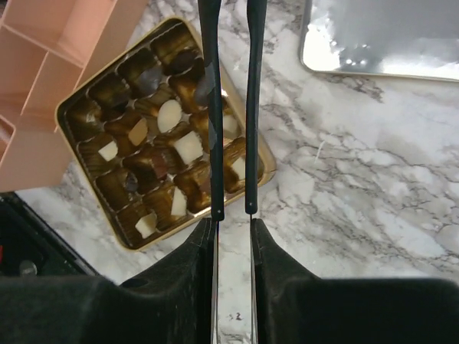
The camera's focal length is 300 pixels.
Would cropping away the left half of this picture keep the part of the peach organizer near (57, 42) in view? no
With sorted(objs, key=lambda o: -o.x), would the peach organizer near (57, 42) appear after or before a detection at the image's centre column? after
